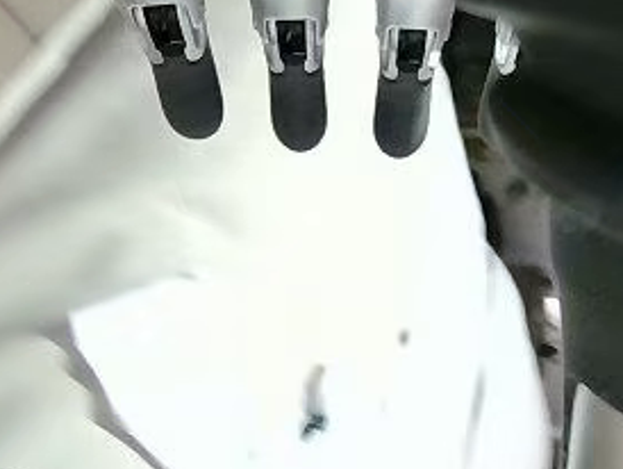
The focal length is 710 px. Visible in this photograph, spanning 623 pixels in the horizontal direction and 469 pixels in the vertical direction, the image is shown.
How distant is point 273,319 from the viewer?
0.592 meters

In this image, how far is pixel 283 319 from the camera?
601 mm

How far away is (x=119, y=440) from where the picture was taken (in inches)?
18.08

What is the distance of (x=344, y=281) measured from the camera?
2.317 ft

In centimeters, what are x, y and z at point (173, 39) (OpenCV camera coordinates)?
(-2.9, -4.2, 15.7)

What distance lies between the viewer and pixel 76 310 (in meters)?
0.476

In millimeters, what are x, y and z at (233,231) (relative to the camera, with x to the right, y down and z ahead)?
(-61, -3, 565)

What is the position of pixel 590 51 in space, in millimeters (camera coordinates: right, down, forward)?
(22, -14, 56)

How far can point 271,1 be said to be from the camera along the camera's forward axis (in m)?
0.154

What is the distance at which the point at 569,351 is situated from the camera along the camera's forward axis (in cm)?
7.1

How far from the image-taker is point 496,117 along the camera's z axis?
2.61 inches

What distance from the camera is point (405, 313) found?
2.839 feet
